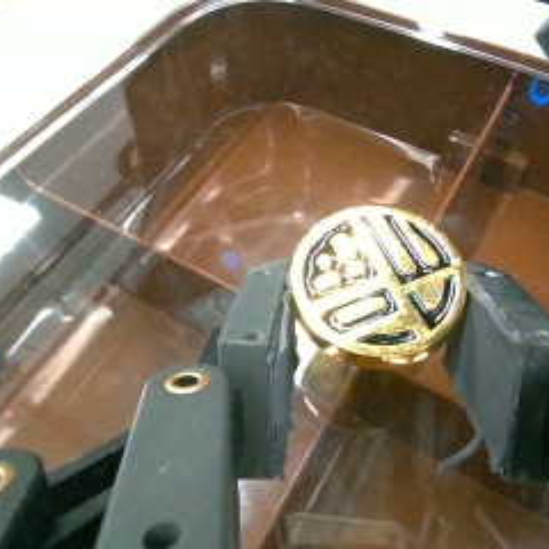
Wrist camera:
* **the round gold knob at 378,268 width across (m):** 0.032
